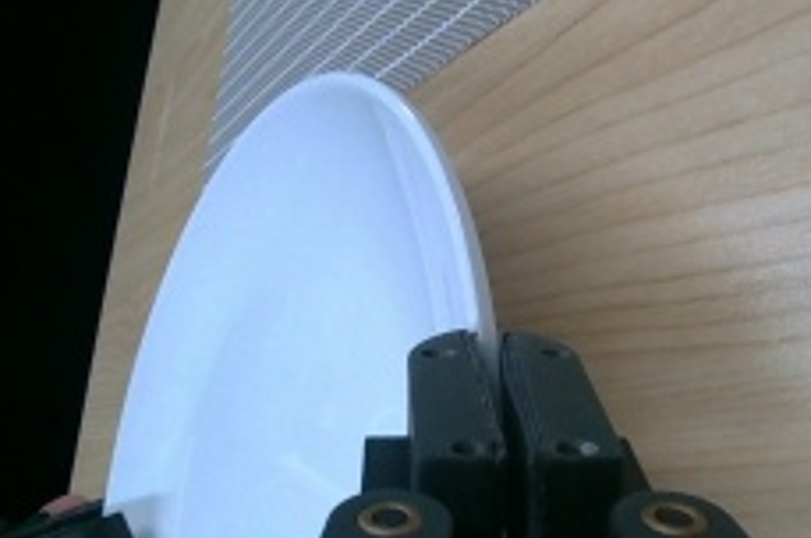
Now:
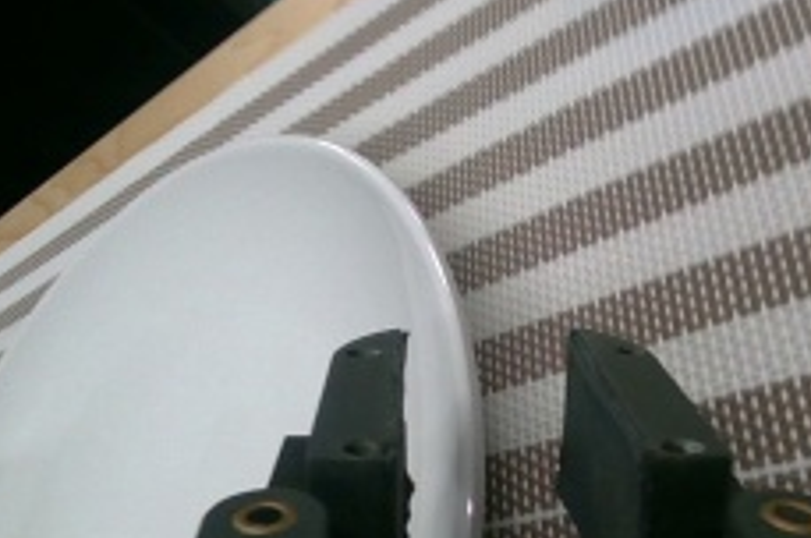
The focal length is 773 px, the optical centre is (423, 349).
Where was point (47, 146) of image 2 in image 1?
out of view
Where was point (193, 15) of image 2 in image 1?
out of view
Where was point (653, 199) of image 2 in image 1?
out of view
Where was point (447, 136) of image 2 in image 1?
out of view
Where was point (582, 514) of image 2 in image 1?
on the gripper
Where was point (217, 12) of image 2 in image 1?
out of view
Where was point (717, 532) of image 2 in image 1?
on the gripper
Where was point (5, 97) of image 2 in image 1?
out of view
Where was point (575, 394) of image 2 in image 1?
on the gripper
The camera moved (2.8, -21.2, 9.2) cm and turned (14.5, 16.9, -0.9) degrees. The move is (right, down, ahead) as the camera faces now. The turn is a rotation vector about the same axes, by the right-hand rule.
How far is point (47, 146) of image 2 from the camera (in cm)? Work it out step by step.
Same point in image 1: out of view, so can't triangulate
Depth by eye ≈ 107.9 cm
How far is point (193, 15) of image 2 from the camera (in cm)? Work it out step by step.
Same point in image 1: out of view, so can't triangulate
Depth by eye ≈ 116.2 cm
